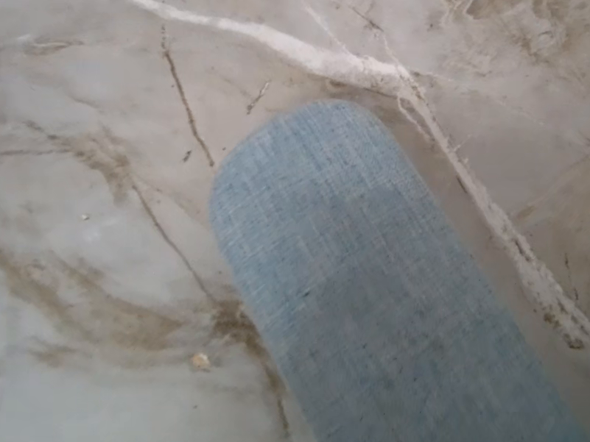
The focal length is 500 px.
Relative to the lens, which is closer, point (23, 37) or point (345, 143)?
point (345, 143)

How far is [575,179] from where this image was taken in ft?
0.543

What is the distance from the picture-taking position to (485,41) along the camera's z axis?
18.6cm

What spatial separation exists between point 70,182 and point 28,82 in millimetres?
40

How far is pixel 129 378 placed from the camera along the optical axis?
0.551ft

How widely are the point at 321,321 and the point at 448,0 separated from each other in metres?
0.138

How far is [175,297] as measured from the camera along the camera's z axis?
173 millimetres

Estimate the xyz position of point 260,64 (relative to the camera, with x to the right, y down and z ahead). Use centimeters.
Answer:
(-1.1, -5.5, 19.3)

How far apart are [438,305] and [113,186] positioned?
4.61 inches

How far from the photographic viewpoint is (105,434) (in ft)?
0.539

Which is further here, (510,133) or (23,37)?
(23,37)

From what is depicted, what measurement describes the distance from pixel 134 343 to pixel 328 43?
118 millimetres

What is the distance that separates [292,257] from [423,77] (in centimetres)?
9.2

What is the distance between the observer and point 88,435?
0.541 ft

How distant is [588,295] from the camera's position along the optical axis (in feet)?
0.506

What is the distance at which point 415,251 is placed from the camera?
0.130 m

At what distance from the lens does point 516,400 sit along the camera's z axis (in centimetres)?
11.6

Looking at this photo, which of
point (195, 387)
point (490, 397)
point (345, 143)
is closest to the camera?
point (490, 397)

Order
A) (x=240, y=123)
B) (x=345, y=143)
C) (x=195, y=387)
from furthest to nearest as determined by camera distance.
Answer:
(x=240, y=123) > (x=195, y=387) > (x=345, y=143)

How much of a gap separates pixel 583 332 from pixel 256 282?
0.356ft

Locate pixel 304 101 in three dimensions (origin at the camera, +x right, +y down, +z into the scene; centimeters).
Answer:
(0.5, -4.2, 18.7)

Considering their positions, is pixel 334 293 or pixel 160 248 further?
pixel 160 248

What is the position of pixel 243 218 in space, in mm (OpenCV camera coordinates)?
(-12, -1, 145)
